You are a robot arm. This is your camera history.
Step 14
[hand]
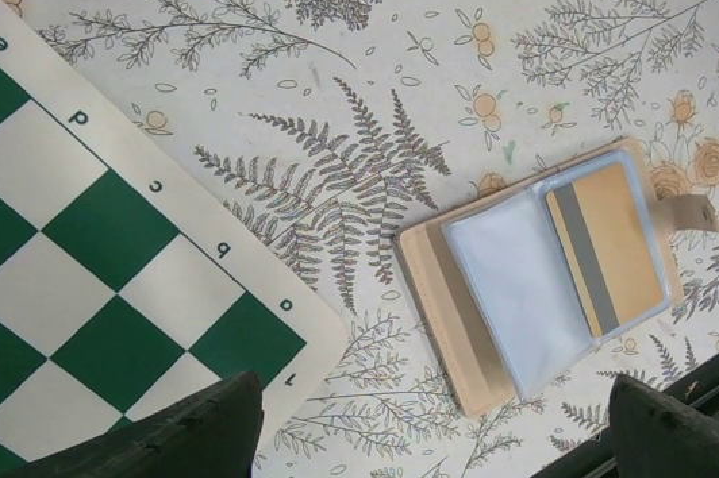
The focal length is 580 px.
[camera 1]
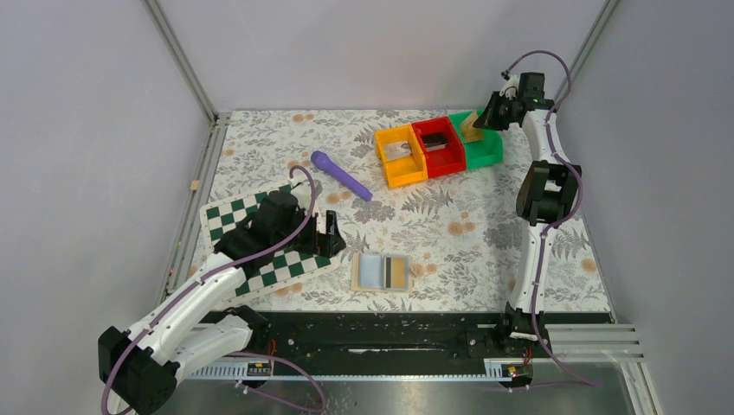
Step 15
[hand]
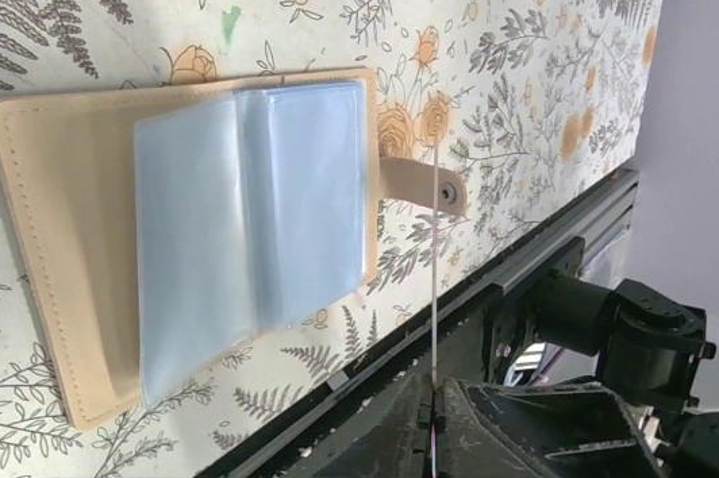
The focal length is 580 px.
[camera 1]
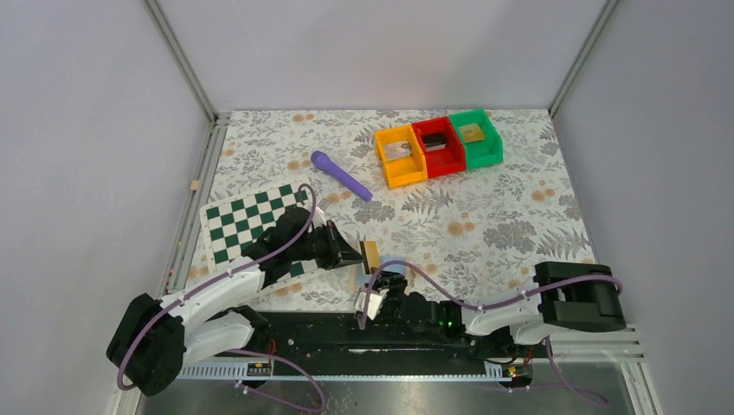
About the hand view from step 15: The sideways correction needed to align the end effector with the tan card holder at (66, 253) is 105 millimetres to the left.
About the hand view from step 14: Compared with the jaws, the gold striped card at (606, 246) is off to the right.
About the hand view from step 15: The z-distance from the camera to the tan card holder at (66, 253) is 166 millimetres.
